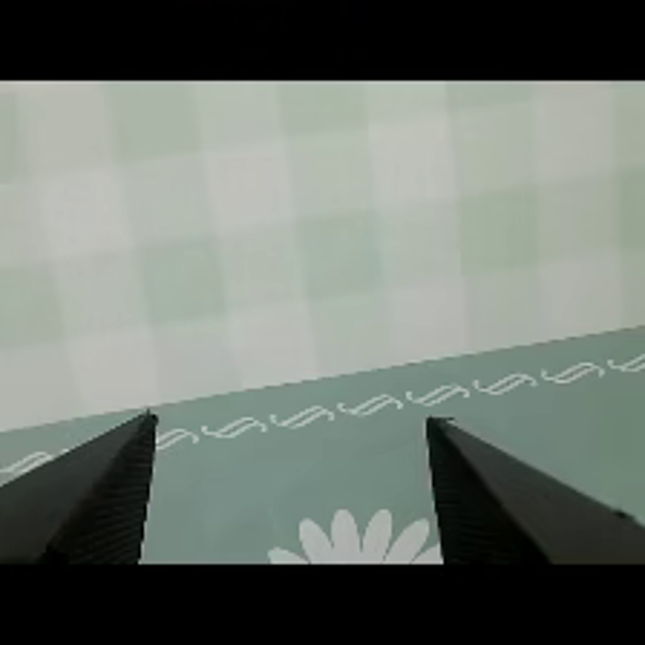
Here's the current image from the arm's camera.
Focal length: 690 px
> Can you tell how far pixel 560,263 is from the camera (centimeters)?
33.5 cm
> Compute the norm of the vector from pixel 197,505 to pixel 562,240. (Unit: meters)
0.222 m
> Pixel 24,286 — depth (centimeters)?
32.4 cm
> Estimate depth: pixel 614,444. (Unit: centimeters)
35.5 cm
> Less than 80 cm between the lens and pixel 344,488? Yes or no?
yes
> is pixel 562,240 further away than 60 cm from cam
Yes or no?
no
